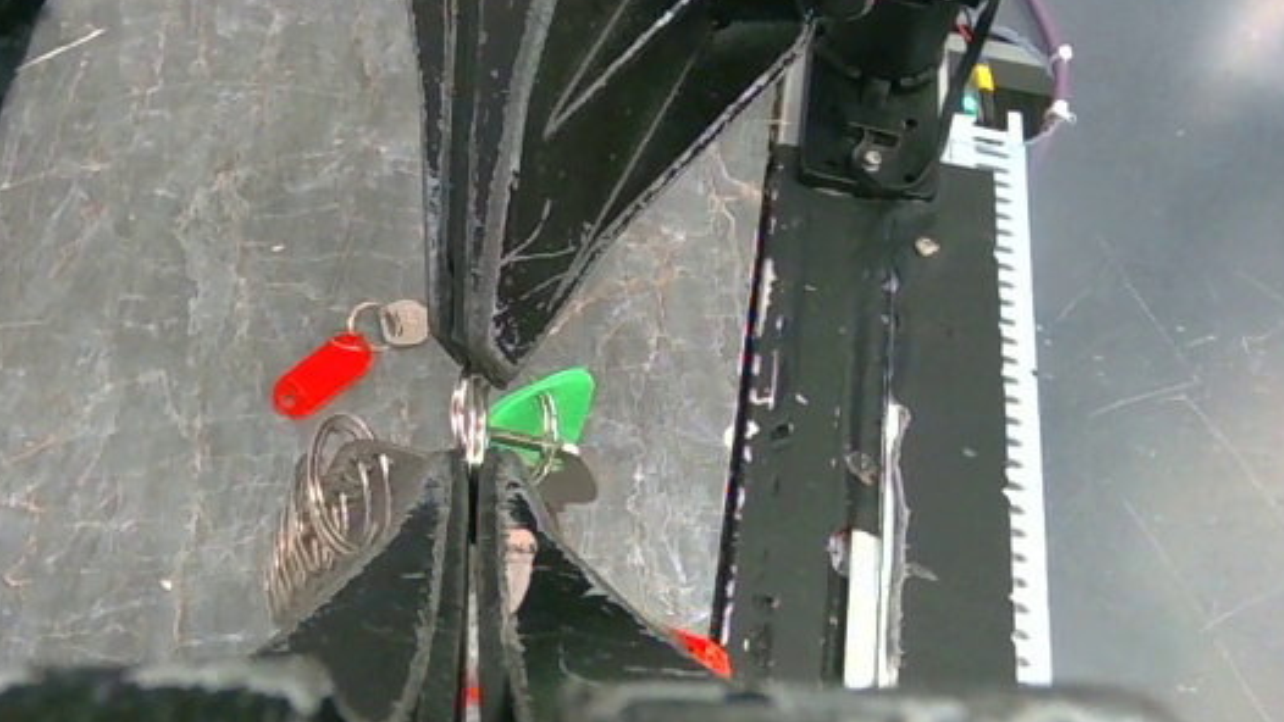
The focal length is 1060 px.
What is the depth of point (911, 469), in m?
0.45
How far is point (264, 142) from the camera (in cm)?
54.1
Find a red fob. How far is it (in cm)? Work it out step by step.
Position in the image: (323, 374)
Endpoints: (277, 409), (366, 341)
Apparent size = √((366 - 277)² + (409 - 341)²) = 112 px
Actual size ≈ 4.9 cm
Depth = focal length · actual size / apparent size = 1060 · 4.9 / 112 = 46.4 cm
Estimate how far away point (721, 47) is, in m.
0.18
